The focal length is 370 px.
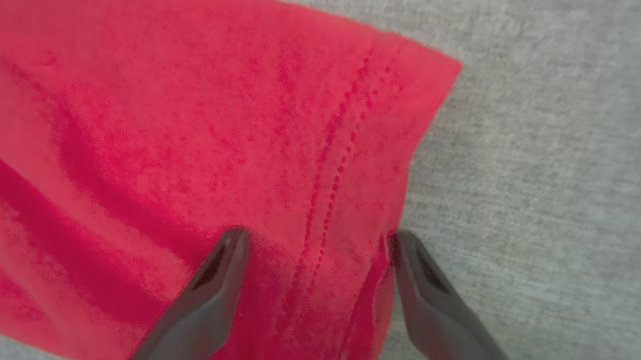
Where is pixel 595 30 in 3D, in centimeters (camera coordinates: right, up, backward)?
(6.0, 3.2, -8.3)

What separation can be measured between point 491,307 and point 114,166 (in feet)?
0.387

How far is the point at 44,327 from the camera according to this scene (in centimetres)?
13.4

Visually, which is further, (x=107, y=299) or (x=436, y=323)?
(x=107, y=299)

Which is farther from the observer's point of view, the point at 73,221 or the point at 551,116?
the point at 73,221

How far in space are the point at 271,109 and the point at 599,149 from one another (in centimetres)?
7.9

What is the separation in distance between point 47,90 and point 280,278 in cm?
9.7

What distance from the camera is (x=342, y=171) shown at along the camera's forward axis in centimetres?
9.7

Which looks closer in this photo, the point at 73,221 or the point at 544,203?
the point at 544,203

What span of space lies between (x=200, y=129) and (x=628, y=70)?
0.343 ft

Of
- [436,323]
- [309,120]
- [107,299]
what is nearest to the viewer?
[436,323]

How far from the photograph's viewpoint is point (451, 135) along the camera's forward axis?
0.092m

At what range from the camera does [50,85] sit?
0.115 metres

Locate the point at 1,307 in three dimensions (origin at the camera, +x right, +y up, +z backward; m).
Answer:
(-0.129, -0.051, -0.137)

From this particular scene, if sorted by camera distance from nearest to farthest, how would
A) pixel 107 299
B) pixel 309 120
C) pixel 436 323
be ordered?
pixel 436 323 < pixel 309 120 < pixel 107 299

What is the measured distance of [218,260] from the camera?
0.091 meters

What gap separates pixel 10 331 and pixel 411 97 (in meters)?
0.178

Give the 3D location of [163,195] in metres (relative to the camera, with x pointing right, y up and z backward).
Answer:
(-0.048, -0.005, -0.111)

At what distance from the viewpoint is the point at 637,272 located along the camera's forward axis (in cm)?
8.7

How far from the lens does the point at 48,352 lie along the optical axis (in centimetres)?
13.7

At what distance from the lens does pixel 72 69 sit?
11.2cm

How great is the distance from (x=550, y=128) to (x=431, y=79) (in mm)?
29

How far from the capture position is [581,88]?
0.279ft
